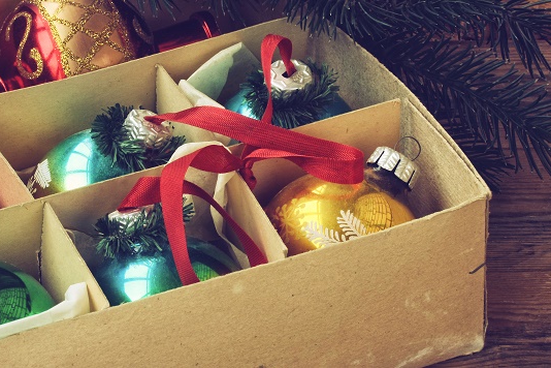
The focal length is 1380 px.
How far is the green ornament at pixel [103, 152] from where the picture was taken in m? Answer in JSON. -> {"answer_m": 0.568}
